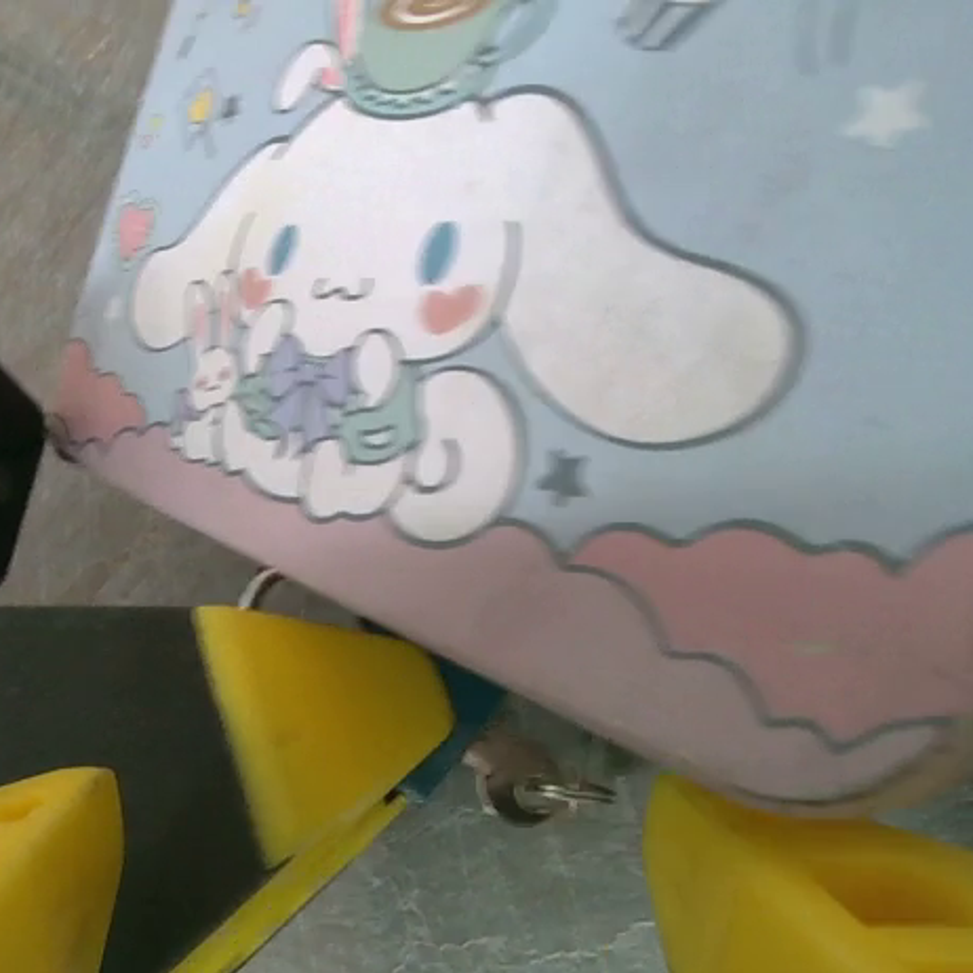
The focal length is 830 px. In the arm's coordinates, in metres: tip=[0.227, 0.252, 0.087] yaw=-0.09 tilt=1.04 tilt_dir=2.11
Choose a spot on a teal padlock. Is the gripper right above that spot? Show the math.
Teal padlock: at (470, 708)
Where the gripper would land: (384, 808)
Error right in the image ≈ -0.013 m (measured in the arm's xy plane; from this camera angle, the point appears right of the landing spot)
Error up in the image ≈ 0.013 m
Image right, in the arm's axes = (cos(yaw), sin(yaw)) = (cos(-0.09), sin(-0.09)) = (0.996, -0.090)
Image up, in the arm's axes = (-sin(yaw), cos(yaw)) = (0.090, 0.996)
Move = error right × image right + error up × image up = -0.013 × (0.996, -0.090) + 0.013 × (0.090, 0.996) = (-0.012, 0.014) m
Target = tip + move = (0.227, 0.252) + (-0.012, 0.014) = (0.215, 0.266) m
Distance to move = √((-0.012)² + 0.014²) = 0.018 m
Lined up (within 0.02 m)? 0.018 < 0.02, so yes
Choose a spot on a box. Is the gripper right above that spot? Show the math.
Box: at (584, 316)
Where the gripper would land: (384, 808)
Error right in the image ≈ 0.032 m
Error up in the image ≈ 0.049 m
Image right, in the arm's axes = (cos(yaw), sin(yaw)) = (cos(-0.09), sin(-0.09)) = (0.996, -0.090)
Image up, in the arm's axes = (-sin(yaw), cos(yaw)) = (0.090, 0.996)
Move = error right × image right + error up × image up = 0.032 × (0.996, -0.090) + 0.049 × (0.090, 0.996) = (0.036, 0.046) m
Target = tip + move = (0.227, 0.252) + (0.036, 0.046) = (0.263, 0.298) m
Distance to move = √(0.036² + 0.046²) = 0.058 m
Lined up (within 0.02 m)? 0.058 ≥ 0.02, so no
